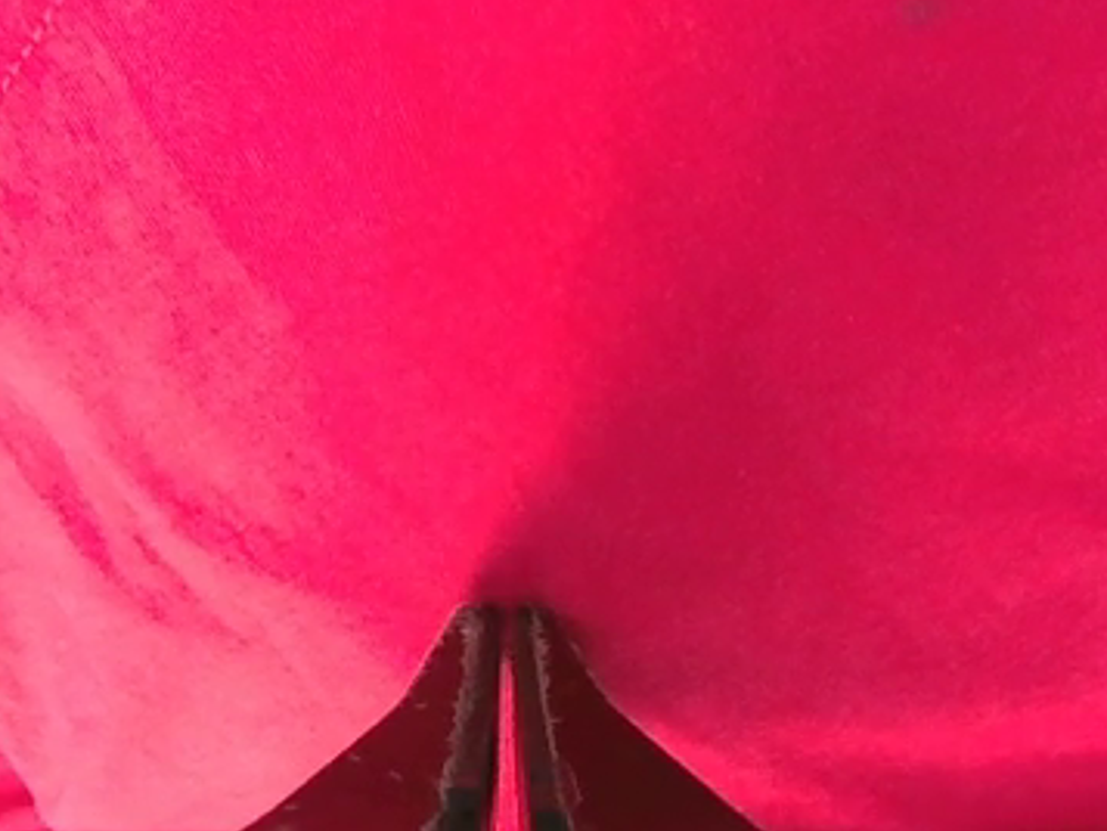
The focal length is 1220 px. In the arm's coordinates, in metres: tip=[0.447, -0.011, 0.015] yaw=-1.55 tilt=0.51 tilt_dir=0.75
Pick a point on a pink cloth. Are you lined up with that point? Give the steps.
Pink cloth: at (848, 209)
Spot straight below the gripper: (503, 636)
Offset right in the image: about 0.035 m
Offset up in the image: about 0.057 m
Image right, in the arm's axes = (cos(yaw), sin(yaw)) = (cos(-1.55), sin(-1.55)) = (0.021, -1.000)
Image up, in the arm's axes = (-sin(yaw), cos(yaw)) = (1.000, 0.021)
Move = offset right * image right + offset up * image up = 0.035 * (0.021, -1.000) + 0.057 * (1.000, 0.021) = (0.058, -0.034) m
New position = tip + move = (0.447, -0.011) + (0.058, -0.034) = (0.505, -0.045) m
Distance to move = sqrt(0.058^2 + (-0.034)^2) = 0.067 m
Lined up (within 0.02 m)? 0.067 >= 0.02, so no
